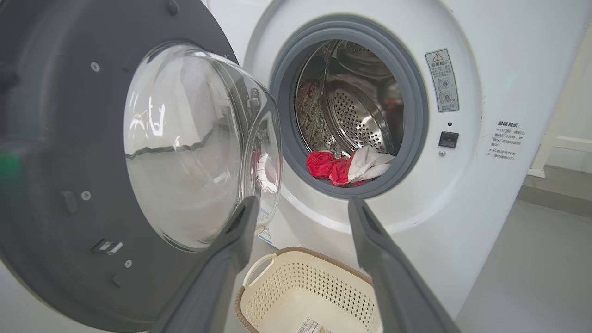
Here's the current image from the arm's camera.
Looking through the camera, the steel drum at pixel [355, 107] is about 77 cm away.
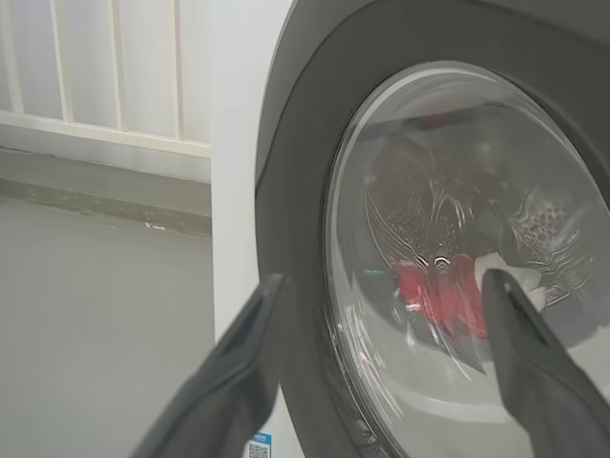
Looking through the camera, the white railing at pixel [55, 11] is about 127 cm away.
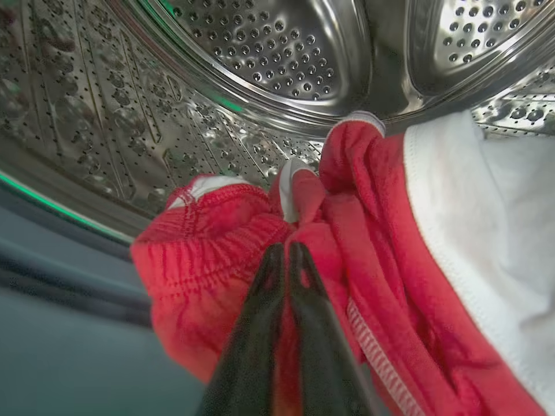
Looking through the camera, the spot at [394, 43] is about 28 cm away.
